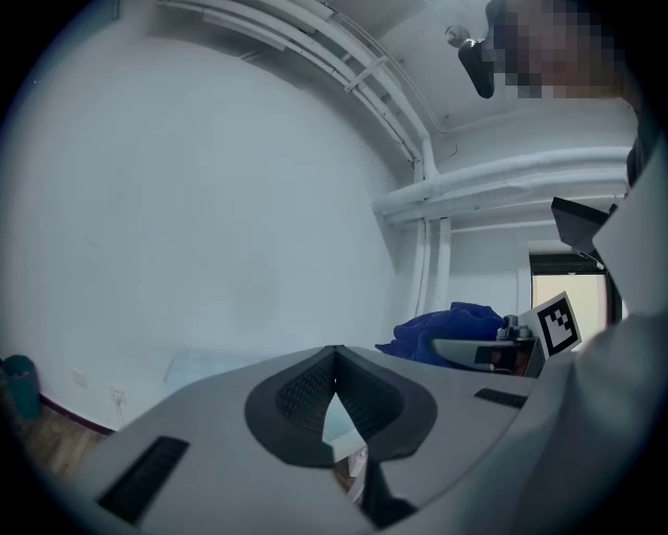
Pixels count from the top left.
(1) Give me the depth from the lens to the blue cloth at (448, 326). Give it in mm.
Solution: approximately 157 mm
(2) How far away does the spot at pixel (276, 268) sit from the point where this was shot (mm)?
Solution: approximately 804 mm
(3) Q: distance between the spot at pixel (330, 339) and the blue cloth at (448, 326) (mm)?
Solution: approximately 960 mm
